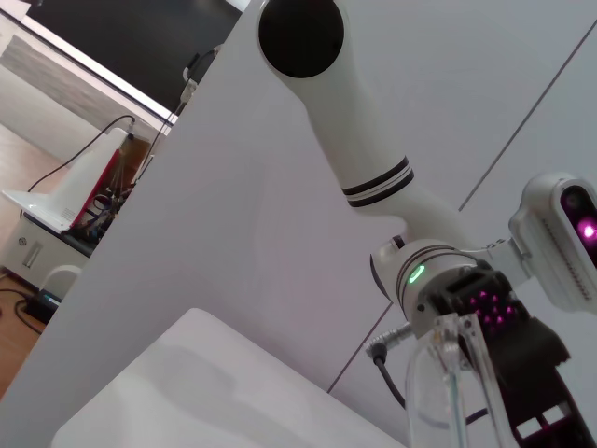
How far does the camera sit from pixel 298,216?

The distance from the camera to pixel 298,216 is 0.773 m.

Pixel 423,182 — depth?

The distance between the lens and pixel 423,182 is 0.756 m.

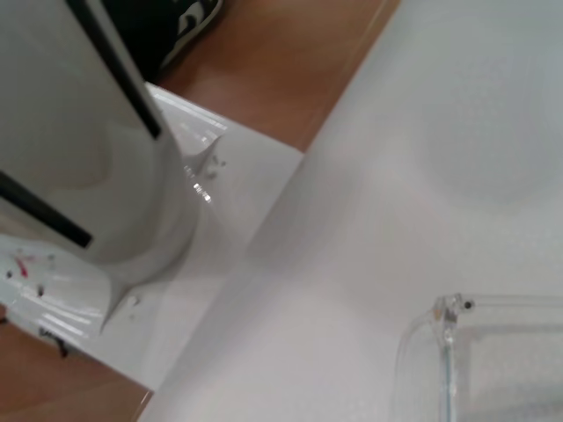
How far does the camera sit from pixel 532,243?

The distance from the camera to pixel 532,243 is 0.273 m.

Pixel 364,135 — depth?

The distance between the lens and pixel 364,135 is 0.300 m.

